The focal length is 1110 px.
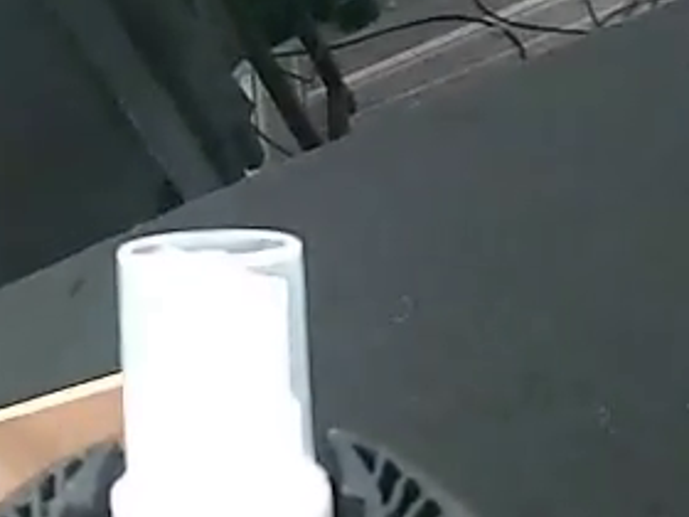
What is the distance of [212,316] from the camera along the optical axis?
0.368 ft

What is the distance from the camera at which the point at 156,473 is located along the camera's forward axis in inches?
4.44

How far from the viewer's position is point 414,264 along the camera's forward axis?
0.407m

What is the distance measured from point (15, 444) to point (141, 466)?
281mm

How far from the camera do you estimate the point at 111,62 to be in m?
0.702

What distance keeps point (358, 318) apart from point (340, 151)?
87 mm

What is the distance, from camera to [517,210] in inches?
15.90

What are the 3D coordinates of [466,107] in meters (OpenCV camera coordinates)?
(0.048, -0.060, 0.446)

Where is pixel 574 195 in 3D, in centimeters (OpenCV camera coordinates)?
(8.0, -2.2, 39.8)

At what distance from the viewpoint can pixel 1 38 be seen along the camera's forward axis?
0.670 meters

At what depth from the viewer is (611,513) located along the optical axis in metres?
0.323

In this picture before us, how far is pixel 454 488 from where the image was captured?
1.137 ft

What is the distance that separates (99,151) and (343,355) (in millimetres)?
401

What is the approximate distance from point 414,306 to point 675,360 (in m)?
0.091

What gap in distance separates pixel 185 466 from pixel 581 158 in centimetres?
31.7

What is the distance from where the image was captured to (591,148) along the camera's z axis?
1.340 feet

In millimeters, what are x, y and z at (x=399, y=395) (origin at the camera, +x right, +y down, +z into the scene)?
(19, 46, 375)
